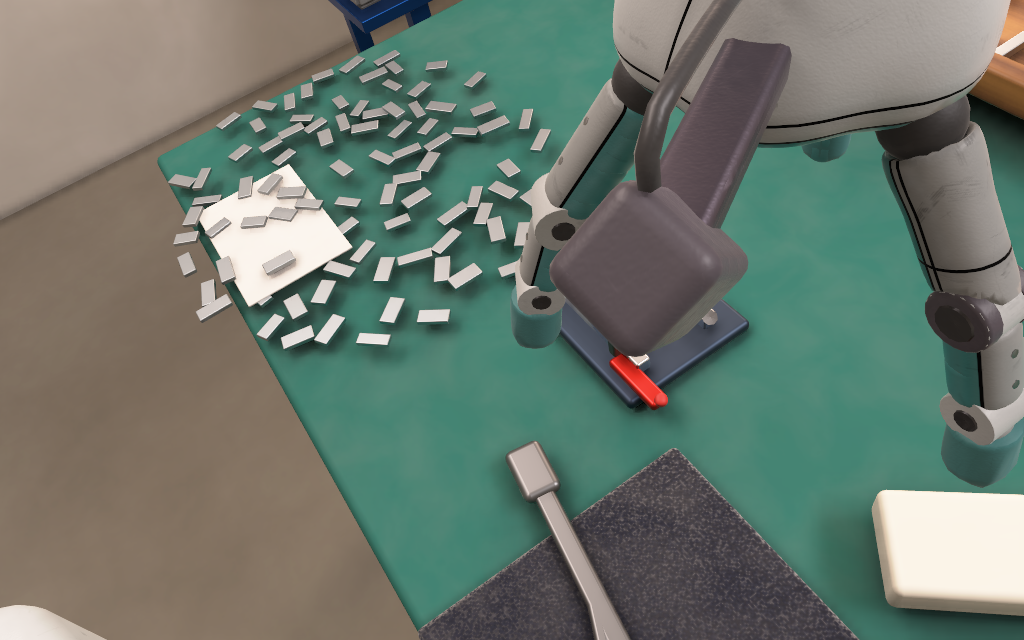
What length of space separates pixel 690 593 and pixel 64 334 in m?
1.71

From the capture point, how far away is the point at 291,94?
826mm

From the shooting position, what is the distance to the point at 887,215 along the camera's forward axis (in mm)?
601

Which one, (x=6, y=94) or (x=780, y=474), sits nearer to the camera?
(x=780, y=474)

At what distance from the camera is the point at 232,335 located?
1.64m

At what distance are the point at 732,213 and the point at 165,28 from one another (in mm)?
1848

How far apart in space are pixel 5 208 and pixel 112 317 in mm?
600

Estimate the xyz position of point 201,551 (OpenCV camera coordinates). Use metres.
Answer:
(-0.538, 0.401, 1.343)

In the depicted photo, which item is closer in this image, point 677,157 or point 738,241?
point 677,157

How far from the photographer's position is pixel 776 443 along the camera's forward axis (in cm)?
50.2

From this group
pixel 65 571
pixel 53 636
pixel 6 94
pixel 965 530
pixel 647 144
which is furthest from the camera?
pixel 6 94

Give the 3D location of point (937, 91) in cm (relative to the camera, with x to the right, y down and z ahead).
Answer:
(7.4, -4.0, 13.4)

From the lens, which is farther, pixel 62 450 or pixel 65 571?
pixel 62 450

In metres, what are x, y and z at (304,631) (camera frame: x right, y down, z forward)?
(-0.328, 0.492, 1.223)

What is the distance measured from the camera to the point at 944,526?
41.6 centimetres

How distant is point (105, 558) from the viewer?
1.37 metres

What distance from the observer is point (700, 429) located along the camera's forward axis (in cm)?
51.8

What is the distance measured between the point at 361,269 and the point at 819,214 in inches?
14.94

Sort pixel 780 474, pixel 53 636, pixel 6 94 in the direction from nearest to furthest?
pixel 53 636
pixel 780 474
pixel 6 94

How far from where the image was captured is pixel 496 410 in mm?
556

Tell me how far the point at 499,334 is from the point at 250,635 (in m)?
0.90

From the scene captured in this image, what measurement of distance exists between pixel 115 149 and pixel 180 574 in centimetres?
129.5

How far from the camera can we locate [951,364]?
0.17 metres
